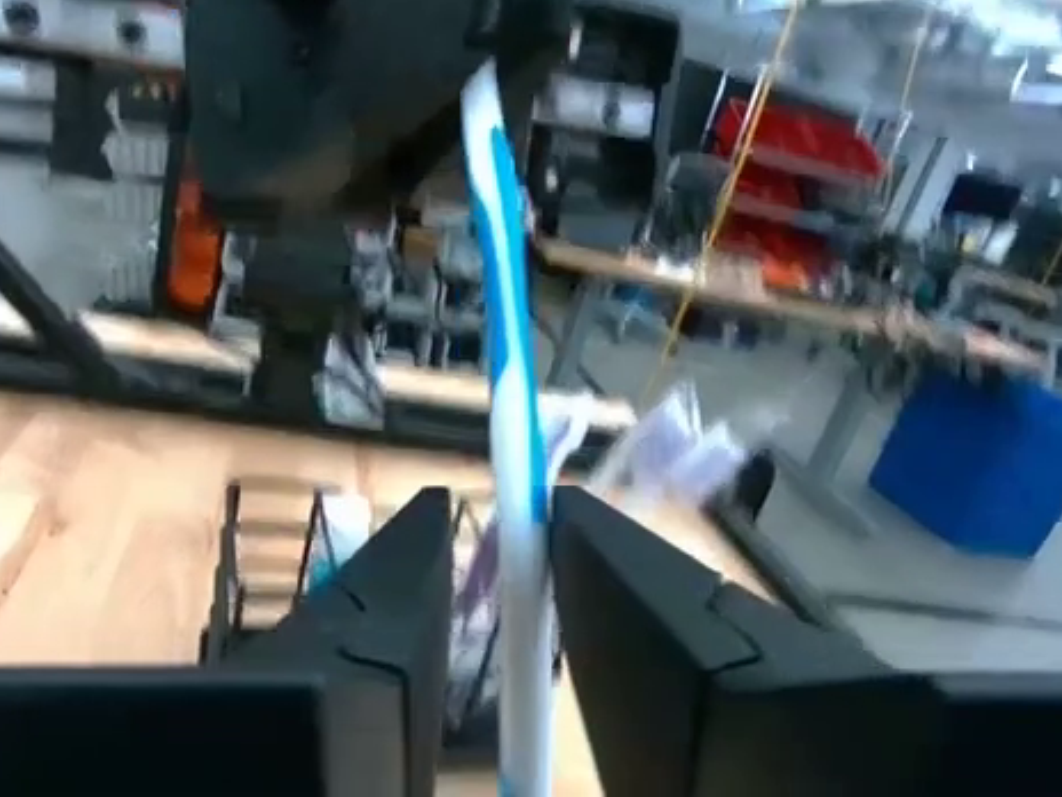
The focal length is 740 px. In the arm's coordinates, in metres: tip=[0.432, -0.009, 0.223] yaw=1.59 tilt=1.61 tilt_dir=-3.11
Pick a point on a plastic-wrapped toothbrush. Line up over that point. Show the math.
Plastic-wrapped toothbrush: at (518, 450)
Where the gripper would land: (498, 512)
Gap right in the image: about 0.001 m
Gap up in the image: about 0.005 m
Image right, in the arm's axes = (cos(yaw), sin(yaw)) = (cos(1.59), sin(1.59)) = (-0.019, 1.000)
Image up, in the arm's axes = (-sin(yaw), cos(yaw)) = (-1.000, -0.019)
Move = gap right * image right + gap up * image up = 0.001 * (-0.019, 1.000) + 0.005 * (-1.000, -0.019) = (-0.005, 0.001) m
Goal = tip + move = (0.432, -0.009) + (-0.005, 0.001) = (0.427, -0.008) m
Length of the move = sqrt((-0.005)^2 + 0.001^2) = 0.005 m
Lined up already (within 0.02 m)? 0.005 < 0.02, so yes
